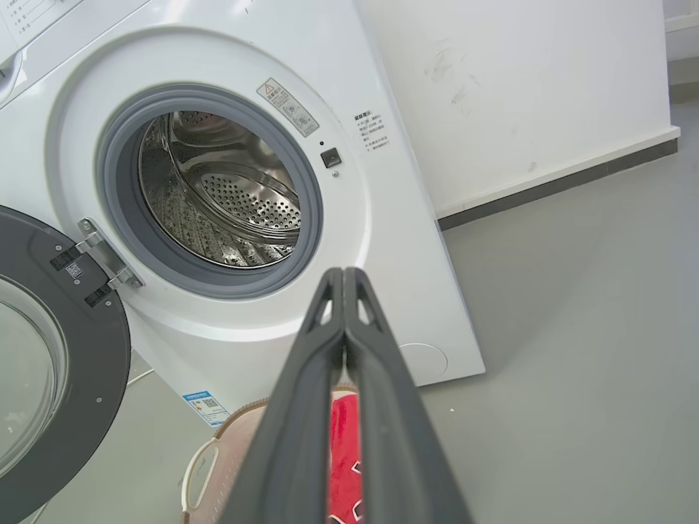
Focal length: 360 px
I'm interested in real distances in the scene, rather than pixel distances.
Input: What is the direct line distance between the point at x=416, y=129 and the point at x=505, y=177? Roughly is fine.
Output: 31 centimeters
Input: What is the direct line distance between the point at x=210, y=352 and the point at x=619, y=422? Roughly is fine.
Output: 67 centimeters
Input: What is the direct line distance between the point at x=94, y=129 and the point at x=491, y=297? Roughly is fine.
Output: 82 centimeters
Input: Check which of the point at x=505, y=177 and the point at x=619, y=422 is farther from the camera.
Output: The point at x=505, y=177
Input: Of the point at x=416, y=129 and the point at x=225, y=431, which one is farther from the camera?
Output: The point at x=416, y=129
Input: If I'm looking through this camera, how far away is the point at x=210, y=352? Roughly is fine.
Output: 66 centimeters
